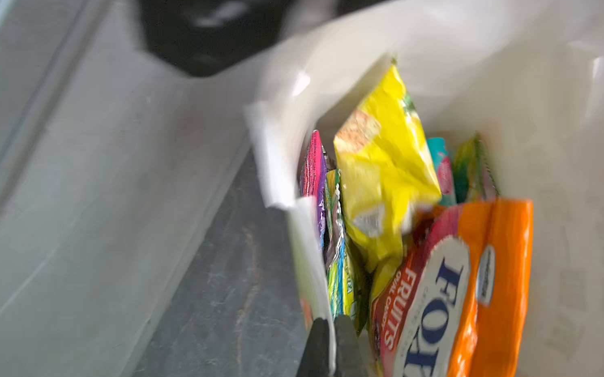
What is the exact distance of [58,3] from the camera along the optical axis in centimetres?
23.8

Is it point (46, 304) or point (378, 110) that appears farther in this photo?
point (46, 304)

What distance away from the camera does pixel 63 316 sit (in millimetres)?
361

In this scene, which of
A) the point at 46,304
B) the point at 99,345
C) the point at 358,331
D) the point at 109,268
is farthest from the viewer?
the point at 99,345

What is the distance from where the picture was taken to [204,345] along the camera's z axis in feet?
1.35

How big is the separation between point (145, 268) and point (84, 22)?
29.2 centimetres

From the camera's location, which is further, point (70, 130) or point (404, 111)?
point (70, 130)

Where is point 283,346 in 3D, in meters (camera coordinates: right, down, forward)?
(-0.022, 0.189, 0.360)

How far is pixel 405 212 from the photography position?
155mm

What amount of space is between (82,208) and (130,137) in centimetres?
8.6

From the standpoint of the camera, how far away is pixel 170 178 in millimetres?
385

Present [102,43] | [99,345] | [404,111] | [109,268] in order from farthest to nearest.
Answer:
[99,345]
[109,268]
[102,43]
[404,111]

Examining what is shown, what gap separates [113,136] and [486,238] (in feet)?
1.15

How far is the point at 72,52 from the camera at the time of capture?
0.26m

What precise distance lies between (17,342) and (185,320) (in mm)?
167

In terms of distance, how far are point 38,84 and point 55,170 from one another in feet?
0.25

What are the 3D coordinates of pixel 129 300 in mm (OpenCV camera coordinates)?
(-241, 148, 421)

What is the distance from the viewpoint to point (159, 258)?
0.43 metres

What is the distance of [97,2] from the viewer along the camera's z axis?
253mm

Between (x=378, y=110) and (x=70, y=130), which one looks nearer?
(x=378, y=110)

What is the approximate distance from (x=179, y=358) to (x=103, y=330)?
107mm

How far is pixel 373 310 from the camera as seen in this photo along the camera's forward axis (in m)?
0.16

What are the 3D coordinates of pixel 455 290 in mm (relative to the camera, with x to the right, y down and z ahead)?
(67, 41, 112)
